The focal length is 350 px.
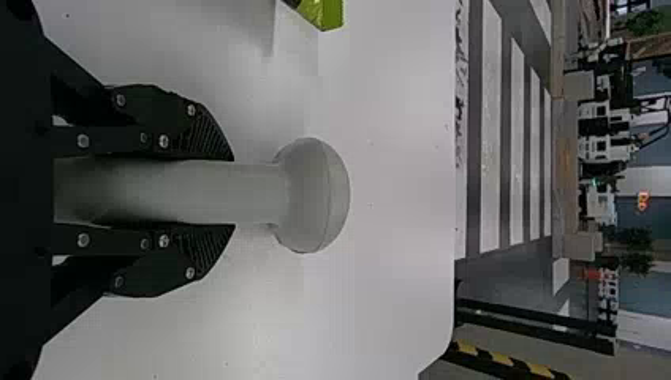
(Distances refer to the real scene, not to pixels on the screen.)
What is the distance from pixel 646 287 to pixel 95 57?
48.819ft

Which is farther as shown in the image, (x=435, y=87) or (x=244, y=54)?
(x=435, y=87)

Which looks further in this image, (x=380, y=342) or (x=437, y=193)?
(x=437, y=193)

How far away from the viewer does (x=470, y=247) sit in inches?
105.91

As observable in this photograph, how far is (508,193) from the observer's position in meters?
3.525

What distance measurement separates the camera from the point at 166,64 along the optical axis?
0.194 metres

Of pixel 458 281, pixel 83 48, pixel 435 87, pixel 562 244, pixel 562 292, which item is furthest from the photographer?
pixel 562 292

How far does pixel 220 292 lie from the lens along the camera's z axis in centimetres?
22.1

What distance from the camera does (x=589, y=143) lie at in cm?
743.5

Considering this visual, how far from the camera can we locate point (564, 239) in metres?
5.598

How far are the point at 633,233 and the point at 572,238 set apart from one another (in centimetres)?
807.1

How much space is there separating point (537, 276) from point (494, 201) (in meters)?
2.167

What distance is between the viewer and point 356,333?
330mm

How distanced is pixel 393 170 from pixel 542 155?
5.341m

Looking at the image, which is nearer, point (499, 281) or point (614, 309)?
point (499, 281)

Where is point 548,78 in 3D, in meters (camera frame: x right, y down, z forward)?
(3.264, -1.735, 5.369)

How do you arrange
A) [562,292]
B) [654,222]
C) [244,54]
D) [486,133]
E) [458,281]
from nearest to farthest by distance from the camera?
[244,54], [458,281], [486,133], [562,292], [654,222]

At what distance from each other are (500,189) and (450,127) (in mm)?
3154

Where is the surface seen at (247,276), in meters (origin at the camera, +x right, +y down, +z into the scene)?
(-0.064, 0.060, 0.236)

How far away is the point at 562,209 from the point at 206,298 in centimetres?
677.8

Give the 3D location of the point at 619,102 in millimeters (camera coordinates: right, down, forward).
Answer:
(6440, -1999, 7874)

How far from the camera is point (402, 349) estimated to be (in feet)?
1.292

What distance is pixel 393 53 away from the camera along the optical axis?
0.381 metres
